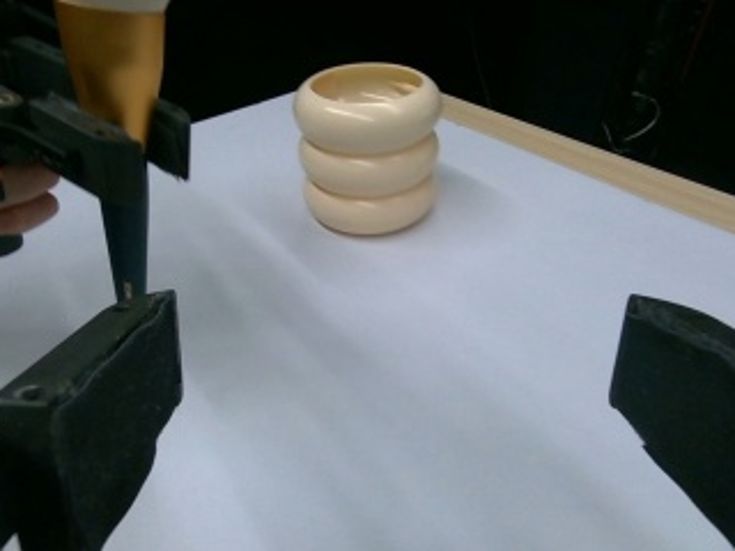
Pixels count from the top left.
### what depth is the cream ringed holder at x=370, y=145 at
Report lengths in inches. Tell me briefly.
12.5 inches, roughly.

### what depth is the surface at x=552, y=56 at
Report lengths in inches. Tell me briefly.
54.3 inches, roughly.

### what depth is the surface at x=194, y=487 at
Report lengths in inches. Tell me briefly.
8.8 inches, roughly.

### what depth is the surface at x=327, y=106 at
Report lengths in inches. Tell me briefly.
12.3 inches, roughly.

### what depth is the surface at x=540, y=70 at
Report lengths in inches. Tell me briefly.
55.1 inches, roughly.

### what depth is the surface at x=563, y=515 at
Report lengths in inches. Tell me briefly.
8.3 inches, roughly.

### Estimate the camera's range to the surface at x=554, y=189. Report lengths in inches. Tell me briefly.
Estimated at 16.3 inches.

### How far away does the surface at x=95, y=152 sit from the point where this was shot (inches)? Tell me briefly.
Somewhere near 5.7 inches.

